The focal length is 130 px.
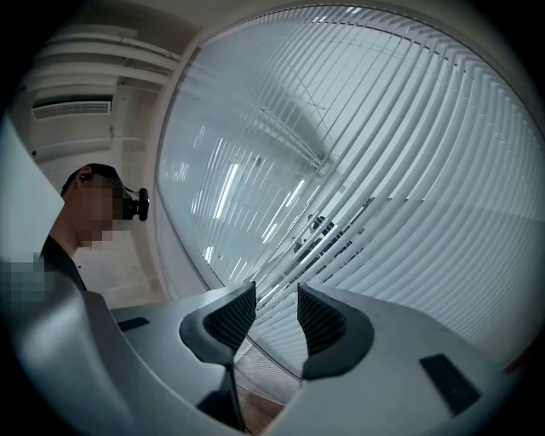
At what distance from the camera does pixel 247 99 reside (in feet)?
0.851

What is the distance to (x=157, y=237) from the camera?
1.012 m

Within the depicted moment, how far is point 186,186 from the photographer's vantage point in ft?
1.548

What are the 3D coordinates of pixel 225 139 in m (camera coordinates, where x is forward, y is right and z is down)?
(0.319, -0.137, -0.220)

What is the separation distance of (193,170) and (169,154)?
0.327m

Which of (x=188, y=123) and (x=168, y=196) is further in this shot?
(x=168, y=196)

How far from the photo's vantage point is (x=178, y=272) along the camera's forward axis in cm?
79.4

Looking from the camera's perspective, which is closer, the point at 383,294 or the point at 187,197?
the point at 383,294

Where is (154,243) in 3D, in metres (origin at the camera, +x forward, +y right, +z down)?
(1.101, -1.306, 0.287)

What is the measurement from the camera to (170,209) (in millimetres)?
633

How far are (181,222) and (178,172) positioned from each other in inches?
9.63

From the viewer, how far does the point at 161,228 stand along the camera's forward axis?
838mm

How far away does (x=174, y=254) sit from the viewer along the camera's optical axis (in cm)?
73.3

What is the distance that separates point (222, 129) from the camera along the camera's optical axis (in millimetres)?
317

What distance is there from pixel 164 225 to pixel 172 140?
1.890 ft

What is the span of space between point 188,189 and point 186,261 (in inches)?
16.79
